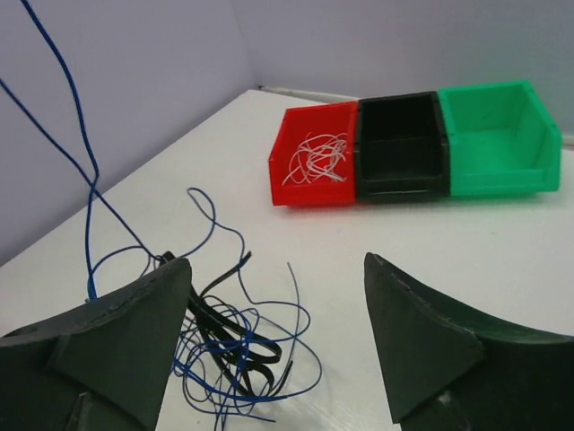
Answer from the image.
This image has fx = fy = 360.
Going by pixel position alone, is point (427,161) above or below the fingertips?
In the photo, point (427,161) is above the fingertips.

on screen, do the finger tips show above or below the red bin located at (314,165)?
In the frame, the finger tips are below the red bin located at (314,165).

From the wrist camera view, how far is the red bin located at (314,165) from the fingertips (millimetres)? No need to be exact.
Close to 395 millimeters.

